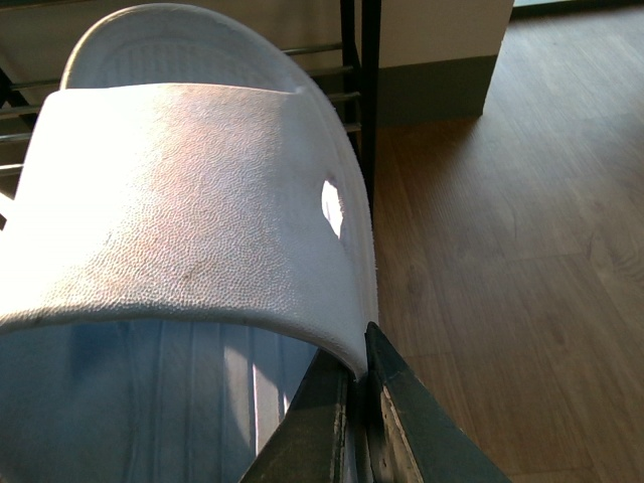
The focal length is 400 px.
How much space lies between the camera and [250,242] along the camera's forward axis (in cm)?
7.1

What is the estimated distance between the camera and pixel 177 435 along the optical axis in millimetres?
125

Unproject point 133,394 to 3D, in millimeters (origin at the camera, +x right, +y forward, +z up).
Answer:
(-61, 128, -48)

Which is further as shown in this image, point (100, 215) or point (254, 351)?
point (254, 351)

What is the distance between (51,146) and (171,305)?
0.05 m

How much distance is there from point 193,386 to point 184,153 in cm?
8.4

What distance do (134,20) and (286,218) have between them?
9.8 cm

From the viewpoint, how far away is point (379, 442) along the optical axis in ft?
0.25

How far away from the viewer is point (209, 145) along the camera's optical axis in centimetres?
8.3

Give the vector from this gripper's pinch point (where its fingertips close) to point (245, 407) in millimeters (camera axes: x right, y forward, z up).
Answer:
(-32, 27, -29)

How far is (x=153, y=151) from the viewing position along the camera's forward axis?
0.08 m

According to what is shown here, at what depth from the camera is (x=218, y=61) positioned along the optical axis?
0.432ft

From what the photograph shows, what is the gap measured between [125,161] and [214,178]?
18 millimetres

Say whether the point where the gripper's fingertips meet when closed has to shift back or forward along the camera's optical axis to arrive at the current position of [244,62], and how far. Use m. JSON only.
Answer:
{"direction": "forward", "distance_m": 0.029}

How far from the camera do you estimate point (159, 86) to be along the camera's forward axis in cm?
9.2

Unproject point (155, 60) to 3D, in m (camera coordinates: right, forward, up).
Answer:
(-0.056, 0.133, 0.062)

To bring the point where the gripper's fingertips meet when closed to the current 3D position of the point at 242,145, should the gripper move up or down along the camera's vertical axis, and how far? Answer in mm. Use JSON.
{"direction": "up", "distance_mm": 44}

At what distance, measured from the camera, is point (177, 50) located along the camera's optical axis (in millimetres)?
133

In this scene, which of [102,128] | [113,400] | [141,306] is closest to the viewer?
[141,306]

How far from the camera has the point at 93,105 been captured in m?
0.09

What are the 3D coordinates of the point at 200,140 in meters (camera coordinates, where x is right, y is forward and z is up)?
(-0.025, 0.083, 0.022)

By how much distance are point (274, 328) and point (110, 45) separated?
117mm

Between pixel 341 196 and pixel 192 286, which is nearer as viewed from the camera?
pixel 192 286

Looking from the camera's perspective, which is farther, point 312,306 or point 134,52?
point 134,52

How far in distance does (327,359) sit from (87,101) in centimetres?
8.0

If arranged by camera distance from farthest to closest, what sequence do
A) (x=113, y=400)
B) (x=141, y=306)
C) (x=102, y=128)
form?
(x=113, y=400) → (x=102, y=128) → (x=141, y=306)

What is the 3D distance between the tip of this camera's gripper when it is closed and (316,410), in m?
0.04
